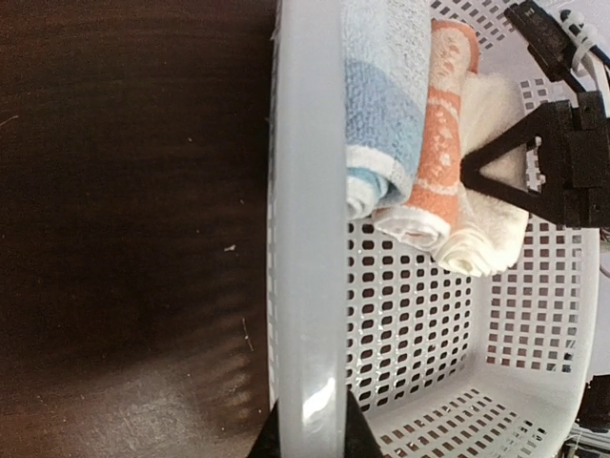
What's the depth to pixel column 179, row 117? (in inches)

5.4 in

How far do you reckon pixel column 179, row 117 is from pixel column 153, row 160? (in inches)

1.0 in

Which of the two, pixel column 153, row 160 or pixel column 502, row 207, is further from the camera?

pixel column 502, row 207

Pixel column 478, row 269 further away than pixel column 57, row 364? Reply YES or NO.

YES

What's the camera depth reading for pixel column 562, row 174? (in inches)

5.1 in

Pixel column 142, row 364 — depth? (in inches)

5.0 in

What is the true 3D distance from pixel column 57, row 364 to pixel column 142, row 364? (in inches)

1.6 in

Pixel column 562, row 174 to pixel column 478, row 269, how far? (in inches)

3.1 in

